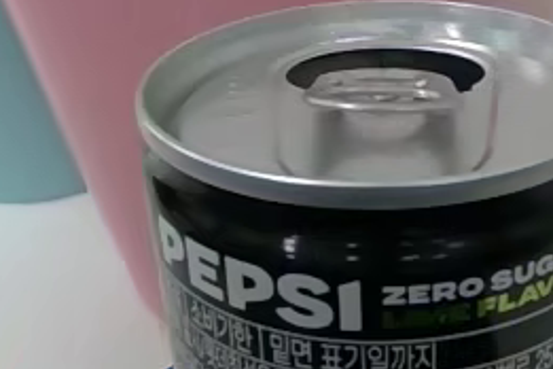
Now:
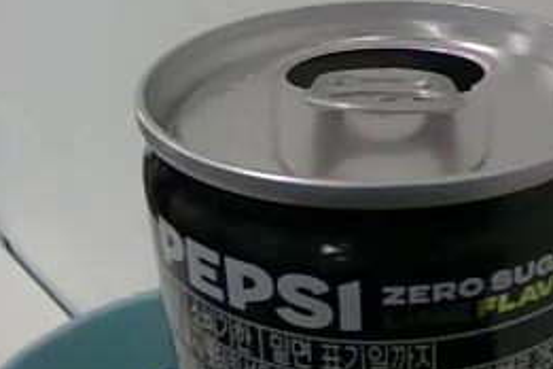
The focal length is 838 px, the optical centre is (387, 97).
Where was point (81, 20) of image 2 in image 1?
out of view
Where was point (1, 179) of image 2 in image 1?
out of view
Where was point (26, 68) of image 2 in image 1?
out of view
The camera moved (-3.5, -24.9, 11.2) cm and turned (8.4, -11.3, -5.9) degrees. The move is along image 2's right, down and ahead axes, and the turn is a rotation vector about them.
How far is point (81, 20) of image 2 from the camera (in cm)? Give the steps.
Match in image 1: out of view, so can't triangulate
Depth by eye: about 43.0 cm
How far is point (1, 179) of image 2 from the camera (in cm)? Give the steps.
Match in image 1: out of view, so can't triangulate
Depth by eye: about 68.3 cm
